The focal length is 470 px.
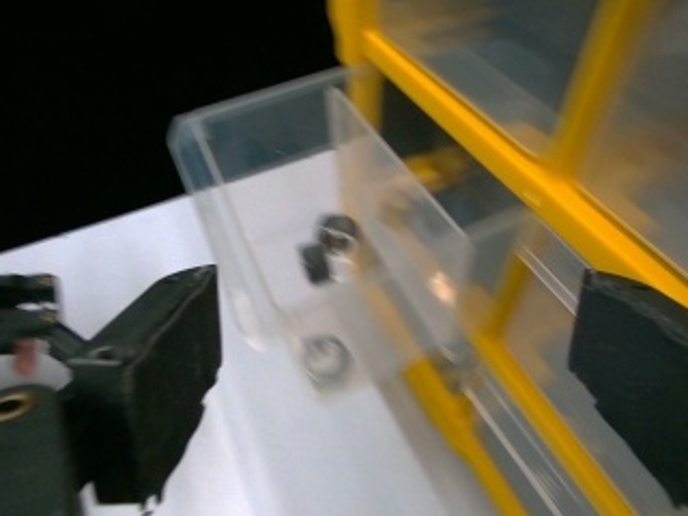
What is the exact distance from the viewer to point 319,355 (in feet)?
0.55

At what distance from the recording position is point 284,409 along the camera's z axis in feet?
1.07

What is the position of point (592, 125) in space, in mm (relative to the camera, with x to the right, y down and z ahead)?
(70, -37, 130)

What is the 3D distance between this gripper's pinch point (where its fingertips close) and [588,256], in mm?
69

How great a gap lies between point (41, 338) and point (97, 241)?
190 mm

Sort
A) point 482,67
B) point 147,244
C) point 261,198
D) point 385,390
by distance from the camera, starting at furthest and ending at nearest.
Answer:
point 147,244 > point 385,390 > point 261,198 > point 482,67

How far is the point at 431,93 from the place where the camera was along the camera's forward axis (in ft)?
0.62

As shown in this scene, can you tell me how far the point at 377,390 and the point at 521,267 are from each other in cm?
18.6

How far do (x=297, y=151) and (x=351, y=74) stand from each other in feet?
0.16

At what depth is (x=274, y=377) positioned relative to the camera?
34.2 centimetres

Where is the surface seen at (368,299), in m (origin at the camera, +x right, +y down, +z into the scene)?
(0.008, 0.014, 0.153)

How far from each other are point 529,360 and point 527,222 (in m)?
0.07

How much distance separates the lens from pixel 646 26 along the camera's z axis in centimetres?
11.1

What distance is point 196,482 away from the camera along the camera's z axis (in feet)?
0.98

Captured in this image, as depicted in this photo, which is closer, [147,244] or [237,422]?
[237,422]

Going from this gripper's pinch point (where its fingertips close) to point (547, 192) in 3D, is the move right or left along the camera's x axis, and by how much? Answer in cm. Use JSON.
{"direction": "right", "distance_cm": 5.4}

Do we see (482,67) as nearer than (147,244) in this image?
Yes

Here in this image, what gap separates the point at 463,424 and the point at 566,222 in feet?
0.62

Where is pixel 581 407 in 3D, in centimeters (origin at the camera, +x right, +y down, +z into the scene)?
(9.3, 5.9, 18.1)

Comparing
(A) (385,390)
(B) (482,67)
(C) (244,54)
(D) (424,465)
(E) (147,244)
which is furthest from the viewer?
(C) (244,54)

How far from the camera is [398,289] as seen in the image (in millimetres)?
156

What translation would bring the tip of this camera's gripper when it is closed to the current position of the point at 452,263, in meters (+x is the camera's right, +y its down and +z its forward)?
(0.027, -0.005, 0.046)

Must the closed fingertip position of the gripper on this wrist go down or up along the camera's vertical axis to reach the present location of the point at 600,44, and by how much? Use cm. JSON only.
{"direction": "up", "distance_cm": 6.1}

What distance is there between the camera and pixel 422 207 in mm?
186

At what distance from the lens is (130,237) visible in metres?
0.43

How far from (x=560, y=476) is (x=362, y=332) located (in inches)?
4.33

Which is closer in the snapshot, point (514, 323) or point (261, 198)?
point (514, 323)
